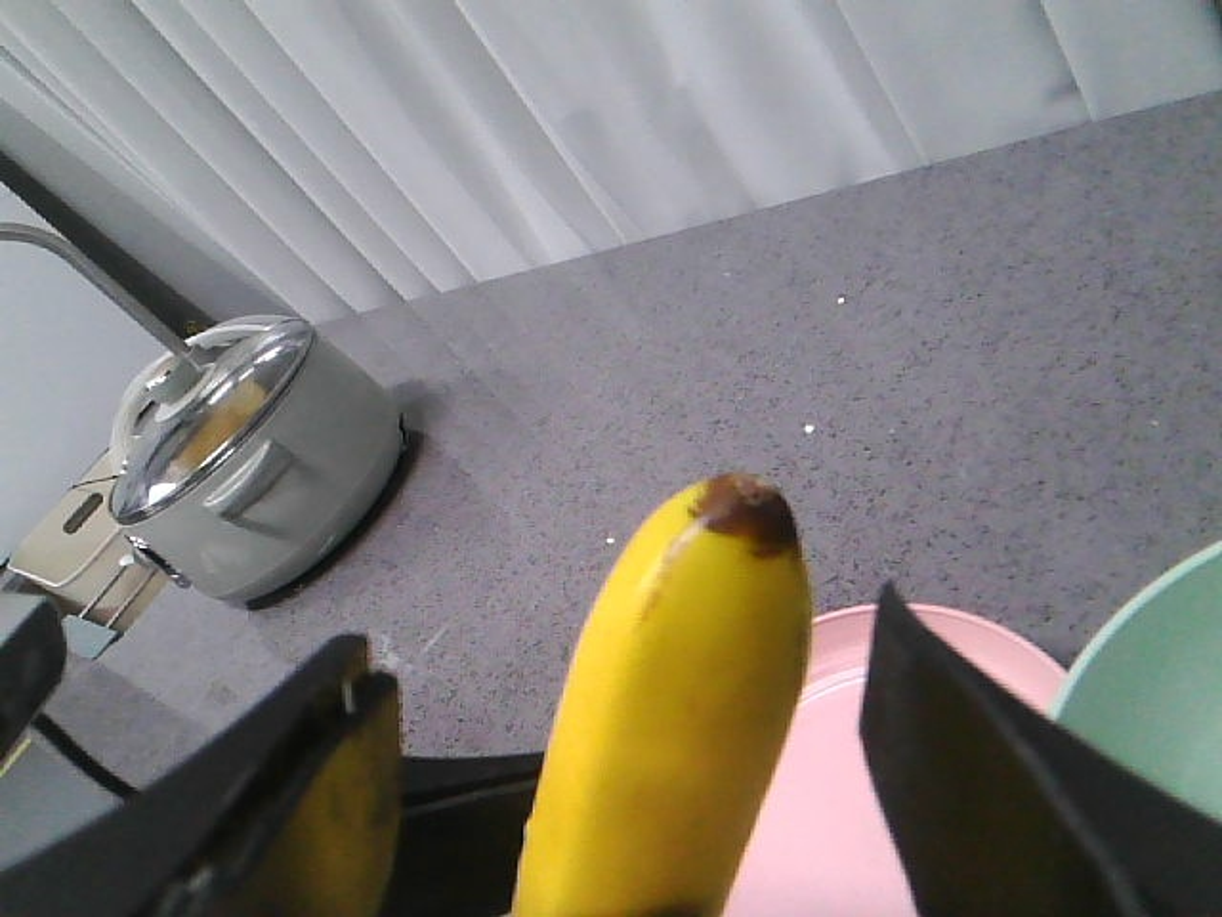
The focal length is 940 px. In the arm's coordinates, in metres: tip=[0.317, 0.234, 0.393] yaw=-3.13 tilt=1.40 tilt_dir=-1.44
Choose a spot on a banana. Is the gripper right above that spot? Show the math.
Banana: at (694, 648)
Spot straight below the gripper: (696, 761)
Gap right in the image ≈ 0.006 m
Gap up in the image ≈ 0.008 m
Image right, in the arm's axes = (cos(yaw), sin(yaw)) = (cos(-3.13), sin(-3.13)) = (-1.000, -0.012)
Image up, in the arm's axes = (-sin(yaw), cos(yaw)) = (0.012, -1.000)
Move = gap right × image right + gap up × image up = 0.006 × (-1.000, -0.012) + 0.008 × (0.012, -1.000) = (-0.006, -0.008) m
New position = tip + move = (0.317, 0.234) + (-0.006, -0.008) = (0.311, 0.226) m
Distance to move = √((-0.006)² + (-0.008)²) = 0.010 m
Lined up (within 0.02 m)? 0.010 < 0.02, so yes
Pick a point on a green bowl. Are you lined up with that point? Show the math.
Green bowl: at (1138, 696)
Spot straight below the gripper: (696, 761)
Gap right in the image ≈ 0.050 m
Gap up in the image ≈ 0.107 m
Image right, in the arm's axes = (cos(yaw), sin(yaw)) = (cos(-3.13), sin(-3.13)) = (-1.000, -0.012)
Image up, in the arm's axes = (-sin(yaw), cos(yaw)) = (0.012, -1.000)
Move = gap right × image right + gap up × image up = 0.050 × (-1.000, -0.012) + 0.107 × (0.012, -1.000) = (-0.049, -0.108) m
New position = tip + move = (0.317, 0.234) + (-0.049, -0.108) = (0.268, 0.126) m
Distance to move = √((-0.049)² + (-0.108)²) = 0.119 m
Lined up (within 0.02 m)? 0.119 ≥ 0.02, so no
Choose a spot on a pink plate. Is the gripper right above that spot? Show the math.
Pink plate: at (821, 854)
Spot straight below the gripper: (696, 761)
Gap right in the image ≈ -0.082 m, ignoring height (the point only appears right of the landing spot because of the viewpoint)
Gap up in the image ≈ 0.146 m, ignoring height (the point only appears below the landing spot because of the viewpoint)
Image right, in the arm's axes = (cos(yaw), sin(yaw)) = (cos(-3.13), sin(-3.13)) = (-1.000, -0.012)
Image up, in the arm's axes = (-sin(yaw), cos(yaw)) = (0.012, -1.000)
Move = gap right × image right + gap up × image up = -0.082 × (-1.000, -0.012) + 0.146 × (0.012, -1.000) = (0.084, -0.145) m
New position = tip + move = (0.317, 0.234) + (0.084, -0.145) = (0.401, 0.089) m
Distance to move = √(0.084² + (-0.145)²) = 0.168 m
Lined up (within 0.02 m)? 0.168 ≥ 0.02, so no
